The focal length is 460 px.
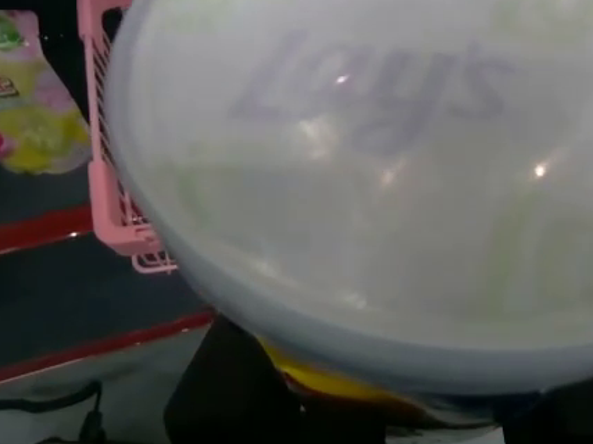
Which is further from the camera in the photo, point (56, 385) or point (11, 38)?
point (56, 385)

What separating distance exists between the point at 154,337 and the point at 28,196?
0.42 meters

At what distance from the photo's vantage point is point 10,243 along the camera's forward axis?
625mm

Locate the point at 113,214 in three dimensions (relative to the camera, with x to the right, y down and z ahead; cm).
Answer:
(-13.4, -0.6, 35.7)

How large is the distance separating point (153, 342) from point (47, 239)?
407 millimetres

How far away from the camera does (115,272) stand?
981 mm

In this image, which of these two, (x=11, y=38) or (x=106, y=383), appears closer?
(x=11, y=38)

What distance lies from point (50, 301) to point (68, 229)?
0.42 metres

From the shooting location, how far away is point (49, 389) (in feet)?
3.23

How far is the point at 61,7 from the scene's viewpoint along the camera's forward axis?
50.0 cm

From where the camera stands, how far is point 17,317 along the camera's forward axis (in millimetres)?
965

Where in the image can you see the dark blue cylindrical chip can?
(438, 174)

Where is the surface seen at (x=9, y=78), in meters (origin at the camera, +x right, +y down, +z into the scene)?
(-0.302, -0.153, 0.522)

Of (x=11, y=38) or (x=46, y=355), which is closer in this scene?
(x=11, y=38)

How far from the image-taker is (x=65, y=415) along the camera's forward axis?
3.177 ft

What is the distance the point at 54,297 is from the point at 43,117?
524 millimetres

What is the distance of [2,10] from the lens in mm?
495

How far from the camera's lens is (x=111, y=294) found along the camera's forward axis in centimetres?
96.9
